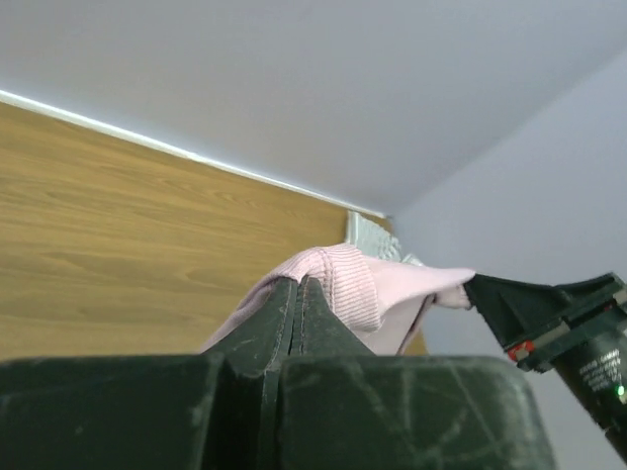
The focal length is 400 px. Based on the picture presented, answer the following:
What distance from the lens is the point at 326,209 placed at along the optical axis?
865 millimetres

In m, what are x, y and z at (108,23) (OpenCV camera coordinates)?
(-0.263, -0.271, 0.508)

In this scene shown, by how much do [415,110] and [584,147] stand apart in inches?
13.06

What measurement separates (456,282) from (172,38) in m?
0.484

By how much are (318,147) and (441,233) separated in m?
0.390

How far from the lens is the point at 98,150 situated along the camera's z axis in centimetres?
59.9

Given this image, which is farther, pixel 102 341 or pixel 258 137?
pixel 258 137

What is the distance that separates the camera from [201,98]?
636mm

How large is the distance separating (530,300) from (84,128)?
637 mm

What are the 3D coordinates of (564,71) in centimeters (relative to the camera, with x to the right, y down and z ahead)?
(44.8, -29.2, 69.7)

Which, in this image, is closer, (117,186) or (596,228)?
(117,186)

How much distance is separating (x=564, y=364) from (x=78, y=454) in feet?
1.169

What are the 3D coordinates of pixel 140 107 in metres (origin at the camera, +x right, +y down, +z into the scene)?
(-0.277, -0.203, 0.632)

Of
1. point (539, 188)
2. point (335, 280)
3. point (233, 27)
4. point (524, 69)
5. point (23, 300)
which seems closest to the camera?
point (335, 280)

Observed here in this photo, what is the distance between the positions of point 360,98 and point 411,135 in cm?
16.1

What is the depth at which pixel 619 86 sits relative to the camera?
2.333ft

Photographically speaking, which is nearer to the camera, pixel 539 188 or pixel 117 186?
pixel 117 186

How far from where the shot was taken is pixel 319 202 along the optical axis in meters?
0.862

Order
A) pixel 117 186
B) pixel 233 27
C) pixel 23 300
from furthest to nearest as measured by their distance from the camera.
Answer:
pixel 117 186
pixel 233 27
pixel 23 300

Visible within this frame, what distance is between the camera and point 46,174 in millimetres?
532

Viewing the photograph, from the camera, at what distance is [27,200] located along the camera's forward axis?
50.3 centimetres

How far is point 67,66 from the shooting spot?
1.808 ft

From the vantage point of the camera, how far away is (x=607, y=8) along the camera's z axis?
600 mm
